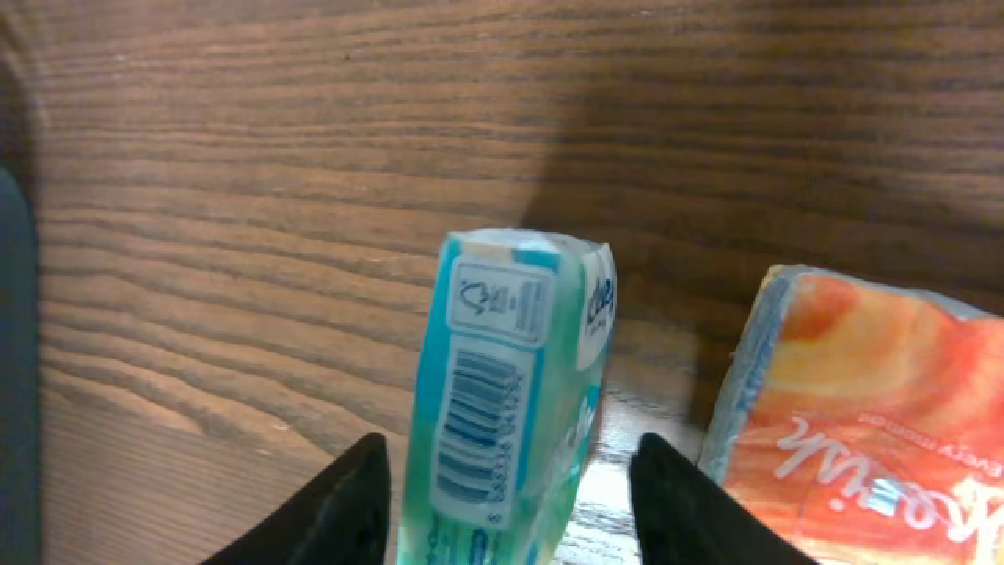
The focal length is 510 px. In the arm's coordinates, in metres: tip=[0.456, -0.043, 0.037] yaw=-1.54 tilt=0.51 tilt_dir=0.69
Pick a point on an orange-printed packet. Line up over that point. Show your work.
Orange-printed packet: at (855, 440)
Where the gripper would land: (500, 463)
Offset right in the image ≈ 0.060 m
Offset up in the image ≈ 0.008 m
Image right, in the arm's axes = (cos(yaw), sin(yaw)) = (cos(-1.54), sin(-1.54)) = (0.031, -1.000)
Image up, in the arm's axes = (-sin(yaw), cos(yaw)) = (1.000, 0.031)
Move = offset right × image right + offset up × image up = 0.060 × (0.031, -1.000) + 0.008 × (1.000, 0.031) = (0.010, -0.060) m
New position = tip + move = (0.456, -0.043) + (0.010, -0.060) = (0.466, -0.103) m
Length of the move = √(0.010² + (-0.060)²) = 0.061 m
Lined up already (within 0.02 m)? 0.061 ≥ 0.02, so no
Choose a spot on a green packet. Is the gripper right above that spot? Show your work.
Green packet: at (524, 295)
Where the gripper would land: (500, 463)
Offset right in the image ≈ 0.008 m
Offset up in the image ≈ 0.034 m
Image right, in the arm's axes = (cos(yaw), sin(yaw)) = (cos(-1.54), sin(-1.54)) = (0.031, -1.000)
Image up, in the arm's axes = (-sin(yaw), cos(yaw)) = (1.000, 0.031)
Move = offset right × image right + offset up × image up = 0.008 × (0.031, -1.000) + 0.034 × (1.000, 0.031) = (0.034, -0.007) m
New position = tip + move = (0.456, -0.043) + (0.034, -0.007) = (0.490, -0.050) m
Length of the move = √(0.034² + (-0.007)²) = 0.035 m
Lined up (within 0.02 m)? 0.035 ≥ 0.02, so no
